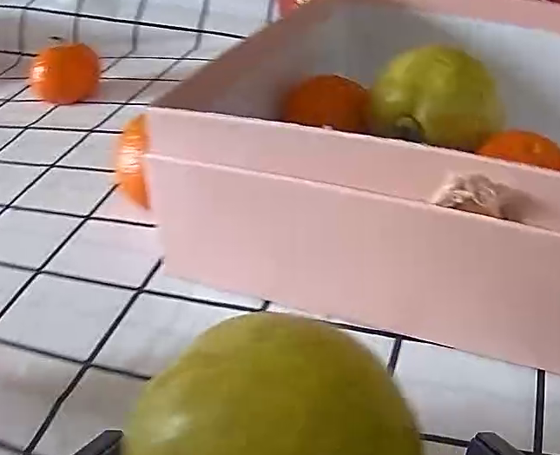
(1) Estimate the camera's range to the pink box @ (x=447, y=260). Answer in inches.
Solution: 7.2in
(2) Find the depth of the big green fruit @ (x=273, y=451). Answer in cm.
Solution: 9.9cm
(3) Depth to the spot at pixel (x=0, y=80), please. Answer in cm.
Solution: 44.7cm
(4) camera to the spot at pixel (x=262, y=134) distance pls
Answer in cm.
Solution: 18.8cm
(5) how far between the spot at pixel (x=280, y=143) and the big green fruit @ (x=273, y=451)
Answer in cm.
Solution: 10.6cm
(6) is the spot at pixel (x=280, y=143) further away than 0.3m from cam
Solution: no
